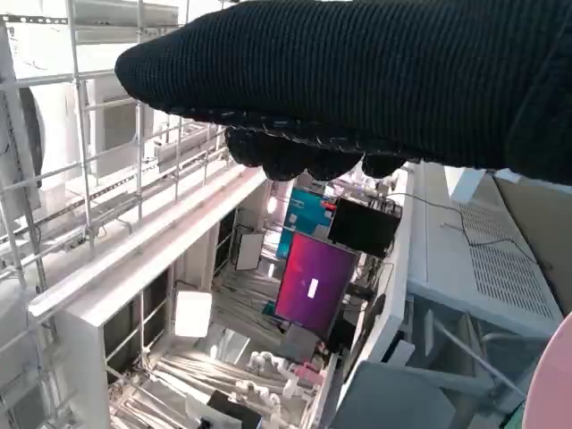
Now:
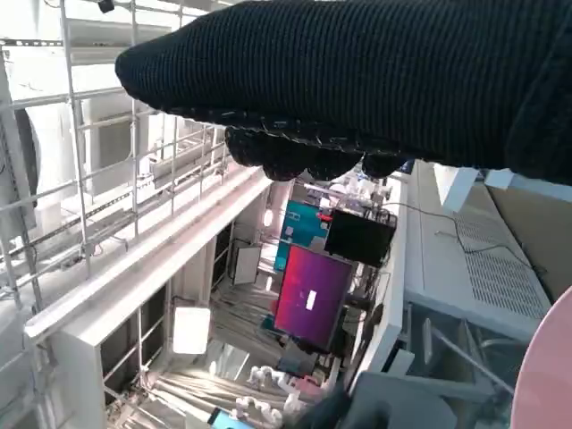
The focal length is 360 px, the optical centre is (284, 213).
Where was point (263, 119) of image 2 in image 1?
on the gripper
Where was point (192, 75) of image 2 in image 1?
on the gripper
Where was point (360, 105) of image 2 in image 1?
on the gripper
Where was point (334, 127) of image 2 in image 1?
on the gripper
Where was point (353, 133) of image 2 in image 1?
on the gripper
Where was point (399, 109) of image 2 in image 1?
on the gripper
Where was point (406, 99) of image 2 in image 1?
on the gripper
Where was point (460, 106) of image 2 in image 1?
on the gripper
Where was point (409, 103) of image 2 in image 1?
on the gripper
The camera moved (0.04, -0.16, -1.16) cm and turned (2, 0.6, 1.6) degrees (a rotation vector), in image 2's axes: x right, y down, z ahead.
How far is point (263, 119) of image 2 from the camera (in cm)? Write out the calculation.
Same point in image 1: it moves with the camera, so can't triangulate
Depth ≈ 7.0 cm
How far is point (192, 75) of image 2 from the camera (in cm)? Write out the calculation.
Same point in image 1: it moves with the camera, so can't triangulate
Depth ≈ 7.0 cm
